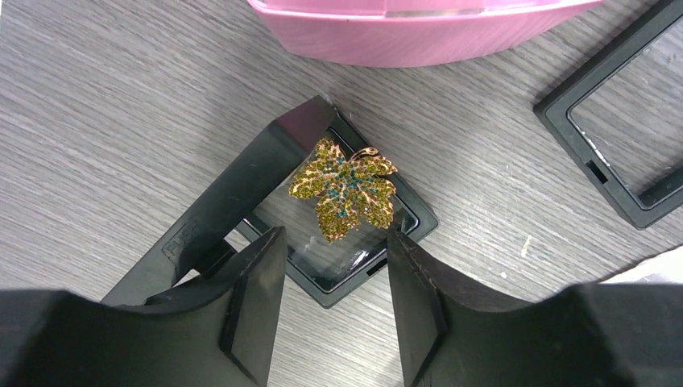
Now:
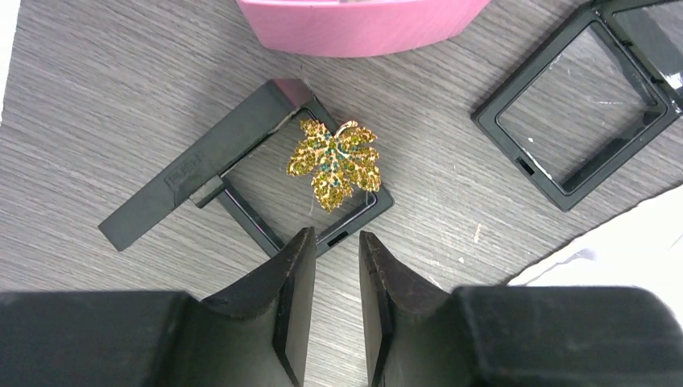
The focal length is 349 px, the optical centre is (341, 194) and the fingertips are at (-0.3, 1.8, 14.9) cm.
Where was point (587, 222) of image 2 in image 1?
[662, 242]
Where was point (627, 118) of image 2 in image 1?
out of view
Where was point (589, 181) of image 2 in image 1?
[675, 194]
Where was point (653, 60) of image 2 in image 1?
out of view
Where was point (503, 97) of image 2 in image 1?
[579, 88]
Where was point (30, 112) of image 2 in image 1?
[22, 79]
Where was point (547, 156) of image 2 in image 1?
[623, 160]
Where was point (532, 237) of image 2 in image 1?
[592, 255]
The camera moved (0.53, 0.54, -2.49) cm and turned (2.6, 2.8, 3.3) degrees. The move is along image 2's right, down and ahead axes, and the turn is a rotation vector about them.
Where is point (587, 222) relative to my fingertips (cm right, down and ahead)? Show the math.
Match in image 1: (662, 242)
Lens distortion: small
With the camera's turn undone = (662, 242) rotated by (-2.6, -2.8, -3.3) degrees = (636, 238)
Parallax in x = 636 - 587 = 49 px
Pixels from centre = 636 - 341 = 295 px
Depth = (focal length * move right - pixels from centre * move ahead) / parallax = (349 * 0.53 - 295 * (-2.49)) / 49 = (184.97 - (-734.55)) / 49 = 919.52 / 49 = 18.8 cm
Right of the camera: about 13.4 cm
Down from the camera: about 1.6 cm
Offset = (right, down, depth) - fingertips = (13.4, 1.6, 18.8) - (-0.3, 1.8, 14.9) = (13.7, -0.2, 3.9) cm
Between the fingers? no
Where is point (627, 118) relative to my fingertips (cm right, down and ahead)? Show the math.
Match in image 1: out of view, so can't triangulate
Depth: about 16.5 cm
Right of the camera: about 13.7 cm
Down from the camera: about -3.6 cm
Offset = (right, down, depth) - fingertips = (13.7, -3.6, 16.5) - (-0.3, 1.8, 14.9) = (14.0, -5.4, 1.6) cm
Between the fingers? no
